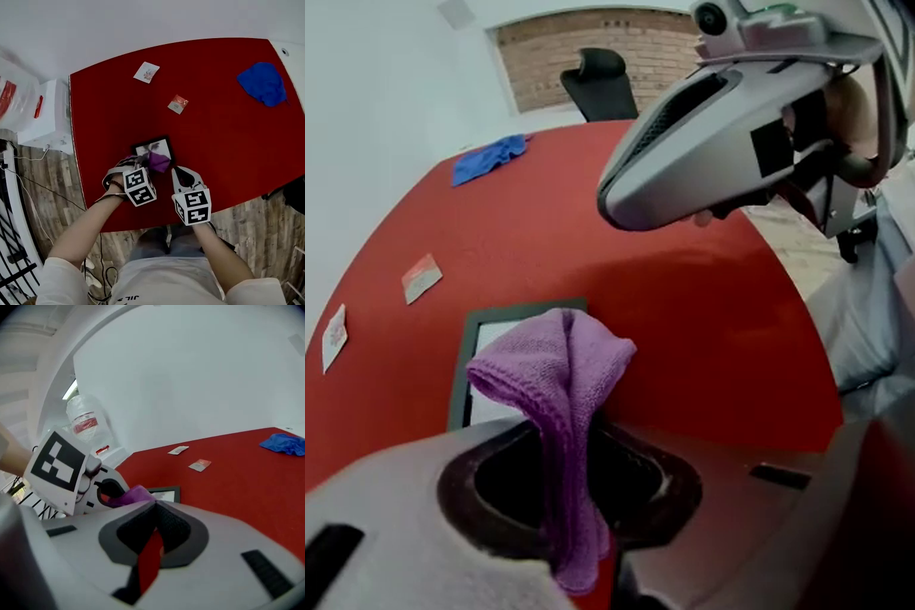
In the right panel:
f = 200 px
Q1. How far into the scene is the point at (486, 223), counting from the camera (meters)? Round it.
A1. 0.26 m

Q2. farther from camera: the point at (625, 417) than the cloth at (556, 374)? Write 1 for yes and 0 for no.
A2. 1

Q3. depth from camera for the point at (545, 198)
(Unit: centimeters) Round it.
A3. 29 cm

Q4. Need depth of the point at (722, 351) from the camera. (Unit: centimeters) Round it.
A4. 16 cm

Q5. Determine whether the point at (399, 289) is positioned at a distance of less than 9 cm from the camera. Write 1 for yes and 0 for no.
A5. 0

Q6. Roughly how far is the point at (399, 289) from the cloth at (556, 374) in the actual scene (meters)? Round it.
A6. 0.30 m

